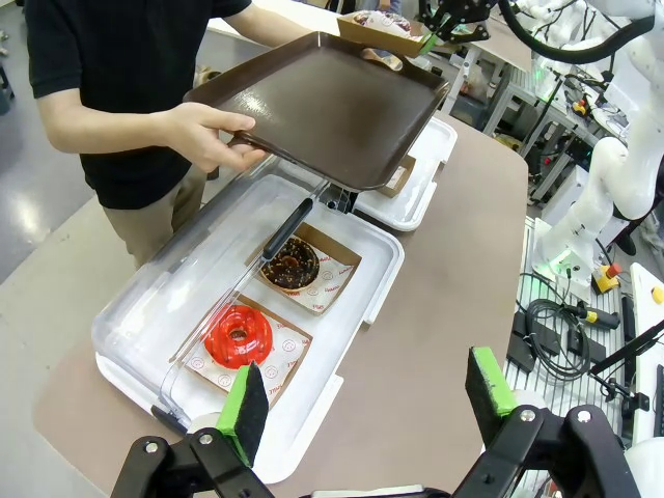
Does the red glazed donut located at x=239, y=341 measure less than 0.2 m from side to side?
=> yes
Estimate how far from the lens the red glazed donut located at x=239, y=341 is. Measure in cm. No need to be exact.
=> 48
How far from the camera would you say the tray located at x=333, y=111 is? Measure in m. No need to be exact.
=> 0.53
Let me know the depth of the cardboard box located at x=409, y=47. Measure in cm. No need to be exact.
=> 48
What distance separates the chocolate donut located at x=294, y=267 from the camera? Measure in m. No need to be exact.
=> 0.57
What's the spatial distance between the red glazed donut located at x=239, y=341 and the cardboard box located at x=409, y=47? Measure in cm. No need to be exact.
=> 48
